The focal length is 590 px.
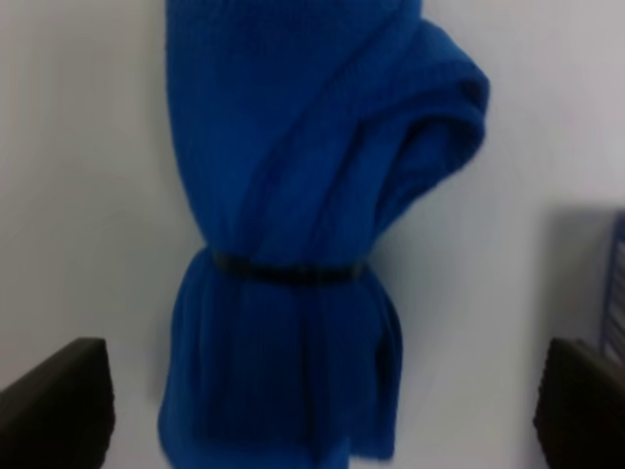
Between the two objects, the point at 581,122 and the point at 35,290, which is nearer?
the point at 581,122

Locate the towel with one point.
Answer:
(303, 225)

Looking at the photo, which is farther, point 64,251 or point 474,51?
point 64,251

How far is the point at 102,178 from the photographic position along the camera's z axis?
0.633 feet

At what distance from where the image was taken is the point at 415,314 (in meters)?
0.19

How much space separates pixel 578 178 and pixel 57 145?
6.33 inches

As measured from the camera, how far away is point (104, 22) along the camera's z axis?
18.3 cm

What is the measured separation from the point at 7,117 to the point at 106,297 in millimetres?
66

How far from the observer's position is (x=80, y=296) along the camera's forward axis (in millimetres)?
202

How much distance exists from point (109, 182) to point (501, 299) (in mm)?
129

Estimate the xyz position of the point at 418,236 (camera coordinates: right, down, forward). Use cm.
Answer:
(3.2, 0.0, 18.4)

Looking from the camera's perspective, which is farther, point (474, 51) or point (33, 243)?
point (33, 243)

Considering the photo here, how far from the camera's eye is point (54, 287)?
0.20 meters

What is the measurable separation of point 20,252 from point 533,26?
176mm

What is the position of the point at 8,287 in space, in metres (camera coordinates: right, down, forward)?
(-0.104, 0.018, 0.204)

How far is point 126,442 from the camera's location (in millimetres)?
210

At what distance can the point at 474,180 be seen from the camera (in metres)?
0.18

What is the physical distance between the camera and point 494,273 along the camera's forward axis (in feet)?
0.60
